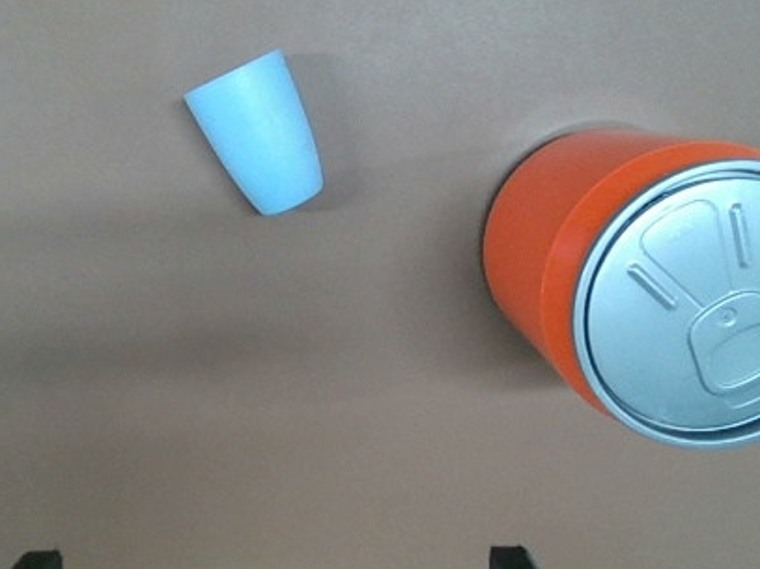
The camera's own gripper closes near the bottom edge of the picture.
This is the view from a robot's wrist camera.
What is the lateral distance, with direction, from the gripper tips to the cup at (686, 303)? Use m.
0.210 meters to the right

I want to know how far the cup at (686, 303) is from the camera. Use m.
0.393 meters

